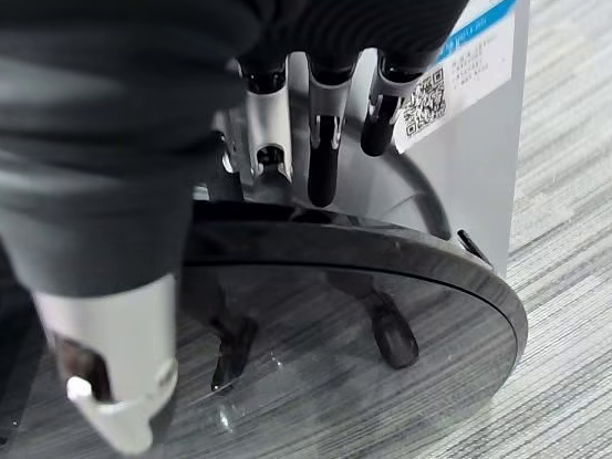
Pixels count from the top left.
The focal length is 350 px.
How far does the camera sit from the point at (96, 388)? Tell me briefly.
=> 6.9 cm, roughly.
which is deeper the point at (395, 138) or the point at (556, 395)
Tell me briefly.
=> Farther: the point at (556, 395)
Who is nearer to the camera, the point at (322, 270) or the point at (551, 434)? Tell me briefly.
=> The nearer one is the point at (322, 270).
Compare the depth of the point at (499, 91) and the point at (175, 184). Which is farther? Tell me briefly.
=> The point at (499, 91) is further.
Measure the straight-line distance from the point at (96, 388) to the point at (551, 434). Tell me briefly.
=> Roughly 61.6 cm.
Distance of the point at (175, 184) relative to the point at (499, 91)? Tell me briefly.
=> Best guess: 18.4 cm.
